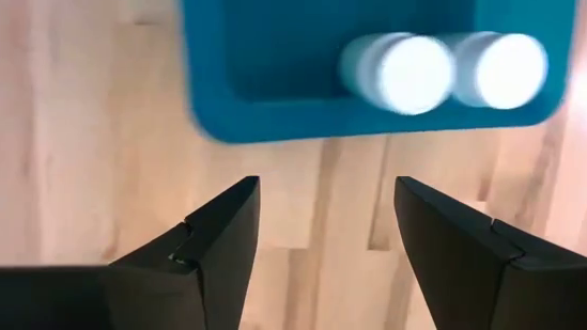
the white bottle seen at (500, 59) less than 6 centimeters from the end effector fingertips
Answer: no
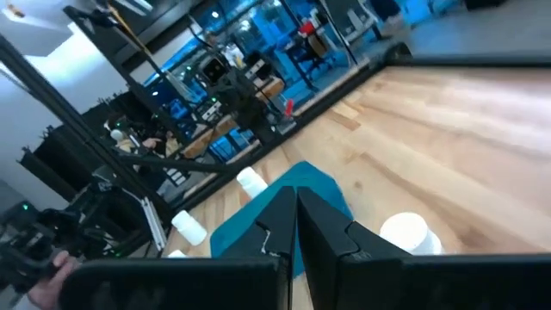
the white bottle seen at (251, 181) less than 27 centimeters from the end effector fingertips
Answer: no
